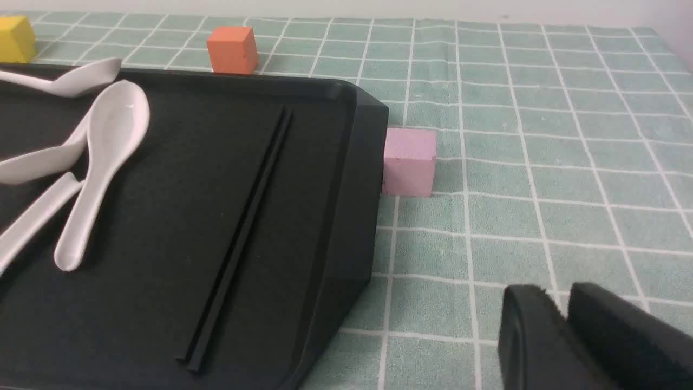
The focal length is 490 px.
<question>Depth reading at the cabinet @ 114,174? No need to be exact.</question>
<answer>I can't spot any cabinet.</answer>
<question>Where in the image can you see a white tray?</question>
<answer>I don't see any white tray in this image.</answer>
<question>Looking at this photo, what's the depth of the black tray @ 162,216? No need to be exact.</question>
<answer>32 cm.</answer>
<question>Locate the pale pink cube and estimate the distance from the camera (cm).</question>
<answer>410,161, 31 cm</answer>
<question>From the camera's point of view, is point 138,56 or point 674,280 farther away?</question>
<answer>Point 138,56.</answer>
